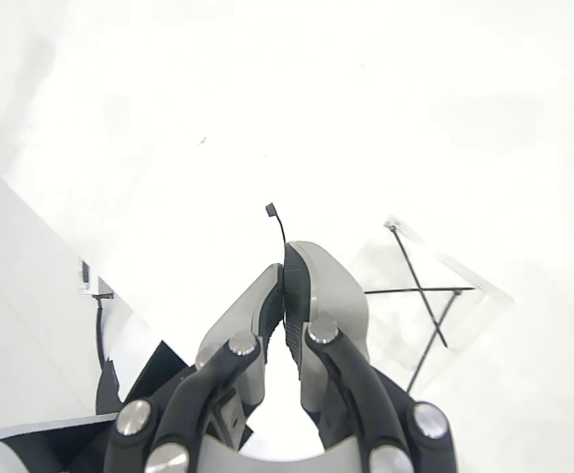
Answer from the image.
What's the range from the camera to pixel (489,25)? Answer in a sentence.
Pixel (489,25) appears at a camera distance of 9.0 in.
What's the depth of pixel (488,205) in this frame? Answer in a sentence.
The depth at pixel (488,205) is 8.7 in.
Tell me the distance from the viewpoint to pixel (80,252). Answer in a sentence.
Pixel (80,252) sits 15.0 in from the camera.
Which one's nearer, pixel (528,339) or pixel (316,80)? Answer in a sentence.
Of pixel (528,339) and pixel (316,80), the shallower in depth is pixel (528,339).
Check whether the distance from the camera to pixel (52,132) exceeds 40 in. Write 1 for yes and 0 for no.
0
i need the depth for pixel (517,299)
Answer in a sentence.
The z-distance from the camera to pixel (517,299) is 8.3 in.
